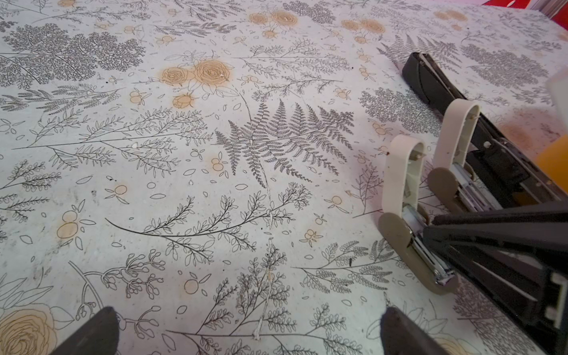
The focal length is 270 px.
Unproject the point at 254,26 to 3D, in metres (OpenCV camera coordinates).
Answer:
(-0.044, -0.198, 0.368)

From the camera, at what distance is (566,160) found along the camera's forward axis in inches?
11.24

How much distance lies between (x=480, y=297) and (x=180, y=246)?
228 millimetres

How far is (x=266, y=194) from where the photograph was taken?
0.23 meters

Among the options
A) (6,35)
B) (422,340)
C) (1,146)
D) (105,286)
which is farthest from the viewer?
(6,35)

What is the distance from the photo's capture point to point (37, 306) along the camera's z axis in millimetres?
145

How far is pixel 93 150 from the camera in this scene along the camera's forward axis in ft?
0.68

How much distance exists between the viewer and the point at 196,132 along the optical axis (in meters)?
0.24

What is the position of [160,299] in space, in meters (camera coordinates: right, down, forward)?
(-0.080, 0.073, 0.165)

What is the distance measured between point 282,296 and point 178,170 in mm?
123

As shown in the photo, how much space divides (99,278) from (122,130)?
12.1cm

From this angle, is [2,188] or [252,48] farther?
[252,48]

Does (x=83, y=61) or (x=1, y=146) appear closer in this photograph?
(x=1, y=146)

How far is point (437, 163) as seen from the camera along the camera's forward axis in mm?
263

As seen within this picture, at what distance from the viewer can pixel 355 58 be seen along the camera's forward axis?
0.38 metres

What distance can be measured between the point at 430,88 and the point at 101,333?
0.38m

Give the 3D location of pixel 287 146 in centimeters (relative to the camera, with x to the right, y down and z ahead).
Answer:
(0.1, -2.7, 26.1)

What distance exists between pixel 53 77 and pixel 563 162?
496mm

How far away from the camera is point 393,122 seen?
319 mm

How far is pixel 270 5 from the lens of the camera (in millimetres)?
411

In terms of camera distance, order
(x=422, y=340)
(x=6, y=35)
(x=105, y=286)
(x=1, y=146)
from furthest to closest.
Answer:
1. (x=6, y=35)
2. (x=1, y=146)
3. (x=105, y=286)
4. (x=422, y=340)

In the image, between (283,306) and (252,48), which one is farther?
(252,48)

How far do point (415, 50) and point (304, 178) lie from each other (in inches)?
12.30
